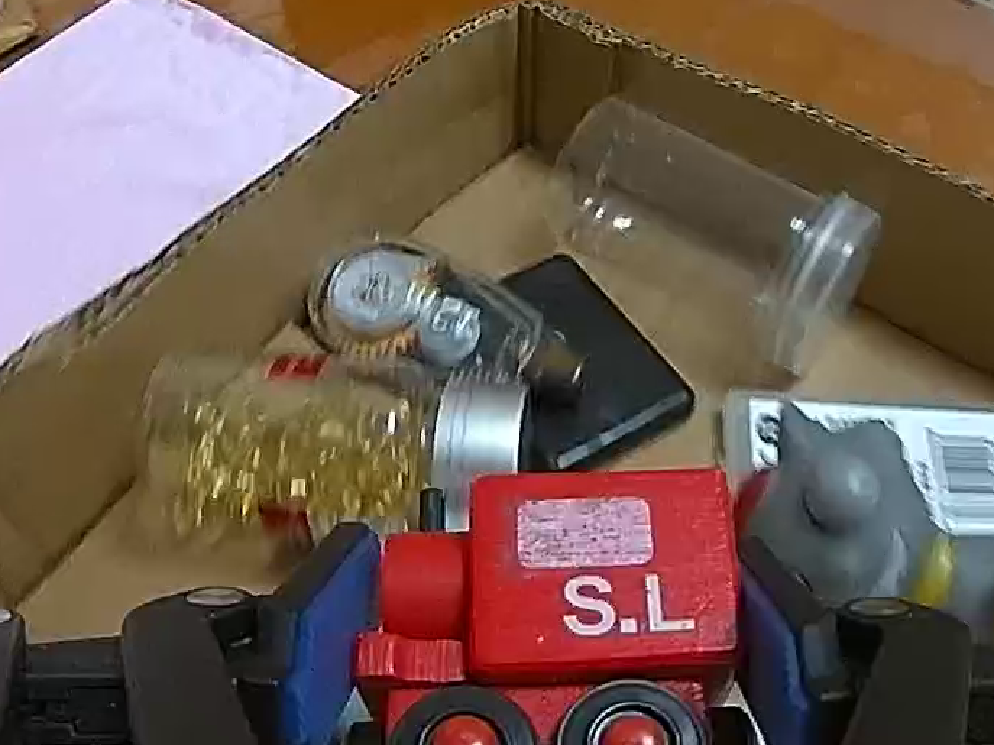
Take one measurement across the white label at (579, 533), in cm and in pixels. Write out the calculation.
Actual size: about 1.6 cm
Edge pixels: (517, 536), (652, 530)
Size in pixels = sqrt((652 - 517)^2 + (536 - 530)^2) = 135 px
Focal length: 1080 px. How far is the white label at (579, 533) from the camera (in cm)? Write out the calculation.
Distance = focal length * actual size / size in pixels = 1080 * 1.6 / 135 = 12.8 cm
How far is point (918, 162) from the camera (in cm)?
29.4
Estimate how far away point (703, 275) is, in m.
0.327
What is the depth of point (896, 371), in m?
0.321
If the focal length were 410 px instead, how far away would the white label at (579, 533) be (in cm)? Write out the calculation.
Distance = focal length * actual size / size in pixels = 410 * 1.6 / 135 = 4.9 cm
